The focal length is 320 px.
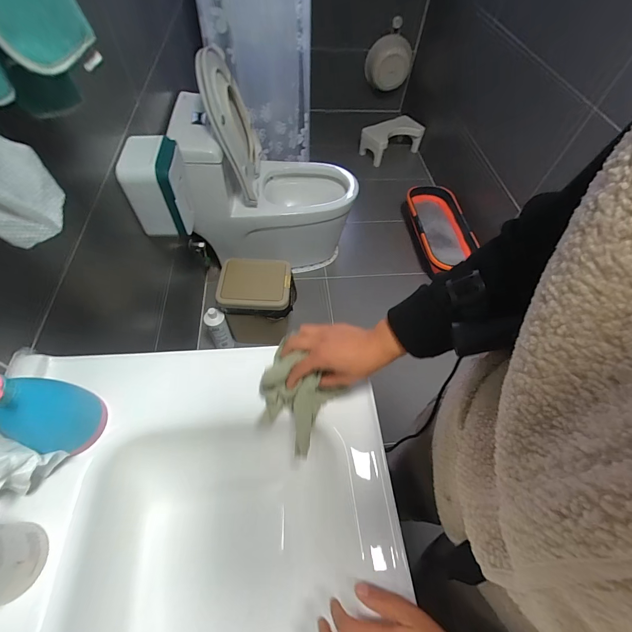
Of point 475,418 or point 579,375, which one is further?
point 475,418

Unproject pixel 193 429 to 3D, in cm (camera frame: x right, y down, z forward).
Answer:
(-17.6, 16.3, 46.1)

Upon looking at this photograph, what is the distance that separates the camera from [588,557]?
0.434 feet

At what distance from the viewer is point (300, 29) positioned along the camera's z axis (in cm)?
136.6

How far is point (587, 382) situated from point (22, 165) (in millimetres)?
510

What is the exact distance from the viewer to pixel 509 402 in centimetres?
19.4

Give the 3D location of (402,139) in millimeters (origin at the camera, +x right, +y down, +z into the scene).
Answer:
(619, -1262, 2289)

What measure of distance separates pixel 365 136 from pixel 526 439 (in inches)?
95.57

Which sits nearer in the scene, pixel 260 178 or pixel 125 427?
pixel 125 427

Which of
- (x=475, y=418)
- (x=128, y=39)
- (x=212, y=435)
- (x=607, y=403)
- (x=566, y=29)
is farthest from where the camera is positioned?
(x=128, y=39)

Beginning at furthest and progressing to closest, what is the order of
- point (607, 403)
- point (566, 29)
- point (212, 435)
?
point (566, 29) → point (212, 435) → point (607, 403)

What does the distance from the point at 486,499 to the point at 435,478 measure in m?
0.146

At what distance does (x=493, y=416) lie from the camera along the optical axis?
29.4cm

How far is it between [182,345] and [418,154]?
2103 millimetres

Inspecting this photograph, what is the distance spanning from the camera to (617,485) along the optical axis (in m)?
0.125

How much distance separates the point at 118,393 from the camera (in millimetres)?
465

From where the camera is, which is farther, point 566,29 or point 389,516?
point 566,29

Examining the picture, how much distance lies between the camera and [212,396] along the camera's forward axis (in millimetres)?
480

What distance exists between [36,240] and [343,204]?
3.880ft

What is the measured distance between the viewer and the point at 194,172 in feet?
3.609

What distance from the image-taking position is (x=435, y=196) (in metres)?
1.833

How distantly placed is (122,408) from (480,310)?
1.593ft

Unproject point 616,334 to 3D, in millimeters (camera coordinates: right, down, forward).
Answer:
(148, 9, 158)
